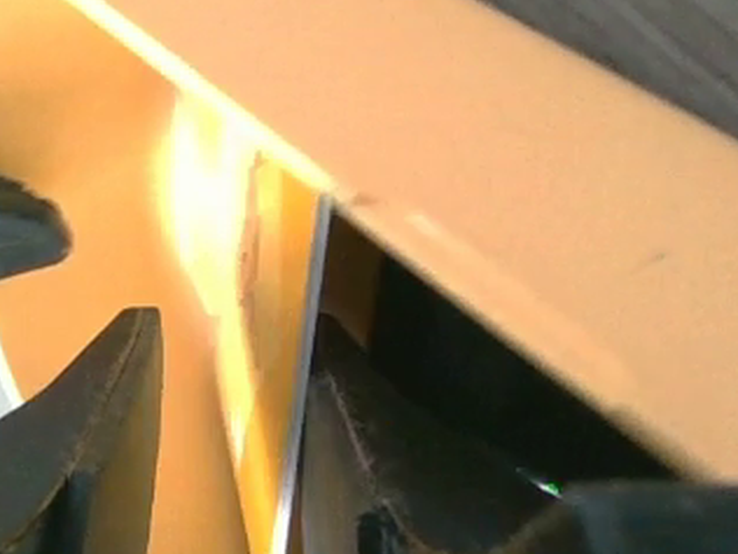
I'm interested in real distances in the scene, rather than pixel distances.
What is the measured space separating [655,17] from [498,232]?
0.041 metres

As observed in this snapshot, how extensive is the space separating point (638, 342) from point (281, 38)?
0.045 m

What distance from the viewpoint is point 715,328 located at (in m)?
0.073

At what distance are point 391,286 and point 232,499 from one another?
0.059 meters

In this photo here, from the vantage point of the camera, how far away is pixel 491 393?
0.419 ft

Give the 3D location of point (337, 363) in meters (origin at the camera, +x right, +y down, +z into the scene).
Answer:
(-0.004, 0.010, 0.119)

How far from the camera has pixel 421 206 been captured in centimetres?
7.7

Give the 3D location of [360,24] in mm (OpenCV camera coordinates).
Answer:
(-1, -25, 99)

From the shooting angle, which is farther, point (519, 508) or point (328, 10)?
point (328, 10)

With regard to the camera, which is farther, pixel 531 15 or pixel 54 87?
pixel 54 87

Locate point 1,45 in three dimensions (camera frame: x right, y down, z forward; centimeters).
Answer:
(-5.1, -3.2, 13.2)

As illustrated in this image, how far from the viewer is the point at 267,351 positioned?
139mm

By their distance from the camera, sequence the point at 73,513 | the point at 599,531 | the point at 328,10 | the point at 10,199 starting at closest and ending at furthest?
the point at 599,531
the point at 73,513
the point at 328,10
the point at 10,199

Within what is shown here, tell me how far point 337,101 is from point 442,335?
5.0 cm

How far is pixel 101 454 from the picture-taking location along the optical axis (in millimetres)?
89

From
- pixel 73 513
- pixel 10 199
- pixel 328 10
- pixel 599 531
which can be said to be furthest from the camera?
pixel 10 199

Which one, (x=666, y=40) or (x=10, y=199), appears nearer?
(x=666, y=40)

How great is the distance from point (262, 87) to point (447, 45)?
0.021m

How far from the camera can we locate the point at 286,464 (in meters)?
0.137

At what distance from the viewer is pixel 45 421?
96 mm

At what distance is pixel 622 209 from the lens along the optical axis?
0.081 m

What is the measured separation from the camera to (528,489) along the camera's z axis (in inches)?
3.34

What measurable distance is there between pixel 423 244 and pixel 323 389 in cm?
4.0
